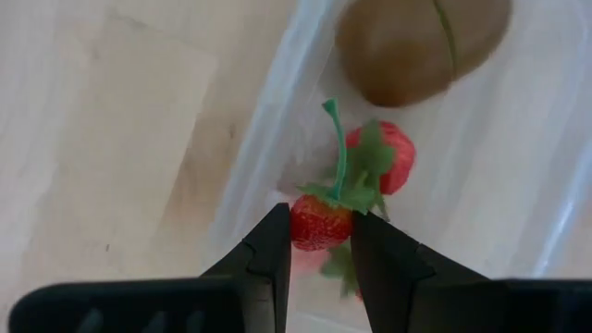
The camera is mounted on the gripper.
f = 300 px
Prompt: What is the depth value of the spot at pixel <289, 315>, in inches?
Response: 5.8 in

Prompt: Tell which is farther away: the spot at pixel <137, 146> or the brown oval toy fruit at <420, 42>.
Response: the spot at pixel <137, 146>

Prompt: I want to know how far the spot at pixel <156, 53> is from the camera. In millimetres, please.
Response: 127 mm

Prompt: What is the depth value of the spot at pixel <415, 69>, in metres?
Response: 0.106 m

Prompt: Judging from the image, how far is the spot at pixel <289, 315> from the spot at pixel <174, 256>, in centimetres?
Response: 6.3 cm

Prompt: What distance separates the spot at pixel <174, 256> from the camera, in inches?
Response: 5.3 in

